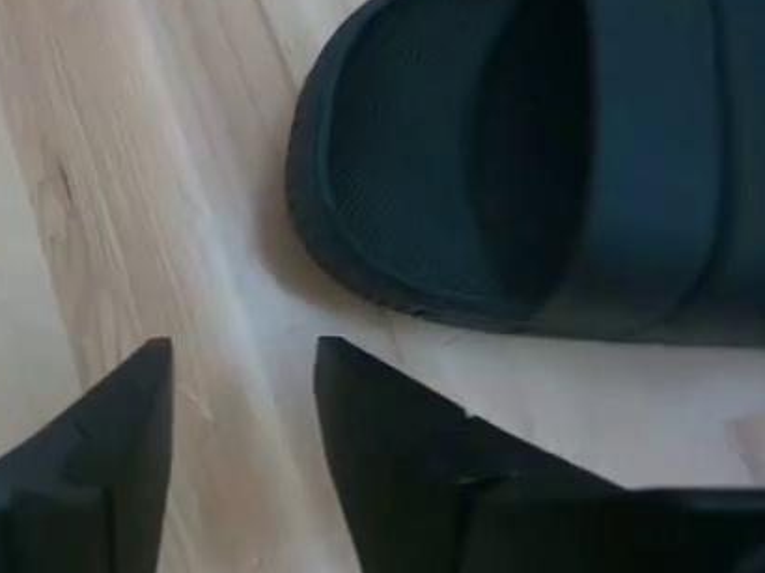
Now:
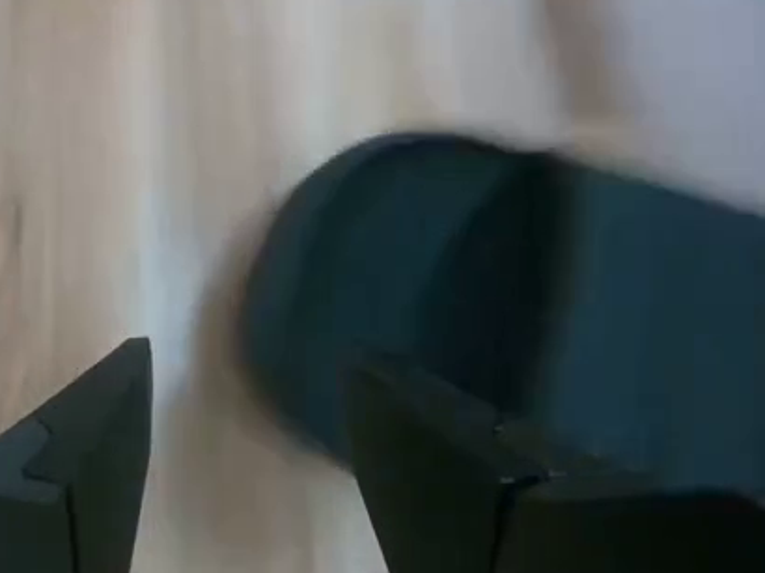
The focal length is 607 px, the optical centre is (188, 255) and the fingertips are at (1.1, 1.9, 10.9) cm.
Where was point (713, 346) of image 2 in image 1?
out of view
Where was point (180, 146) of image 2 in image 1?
[192, 67]
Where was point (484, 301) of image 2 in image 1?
[532, 124]
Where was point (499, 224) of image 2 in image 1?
[526, 43]
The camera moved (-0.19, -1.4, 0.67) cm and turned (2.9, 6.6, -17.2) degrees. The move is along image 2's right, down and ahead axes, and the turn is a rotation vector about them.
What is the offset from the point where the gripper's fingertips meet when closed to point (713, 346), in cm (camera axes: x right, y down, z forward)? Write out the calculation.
In image 1: out of view, so can't triangulate
Estimated depth ≈ 16.4 cm
Right of the camera ≈ 14.4 cm
Down from the camera ≈ 2.5 cm
Offset = (right, down, depth) - fingertips = (14.4, 2.5, 16.4) - (1.1, 1.9, 10.9) = (13.3, 0.6, 5.5) cm
Between the fingers? no
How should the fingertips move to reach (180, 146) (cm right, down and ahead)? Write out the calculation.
In image 1: (192, 67)
Lens distortion: small
Without the rotation = (192, 67) rotated by (-2.9, -6.6, 17.2) degrees = (174, 99)
Disparity in y = 99 - 146 = -47 px
Pixels from centre = 99 - 255 = -156 px
Depth = (focal length · move down - pixels from centre · move ahead) / disparity = (607 · (-1.4) - (-156) · 0.67) / (-47) = (-849.8 - (-104.52)) / (-47) = -745.28 / (-47) = 15.9 cm
Right of the camera = (x - centre x) · depth / focal length = (180 - 188) · 15.9 / 607 = -0.2 cm
Down from the camera = (y - centre y) · depth / focal length = (146 - 255) · 15.9 / 607 = -2.9 cm
Offset = (right, down, depth) - fingertips = (-0.2, -2.9, 15.9) - (1.1, 1.9, 10.9) = (-1.3, -4.8, 5.0) cm
Between the fingers? no
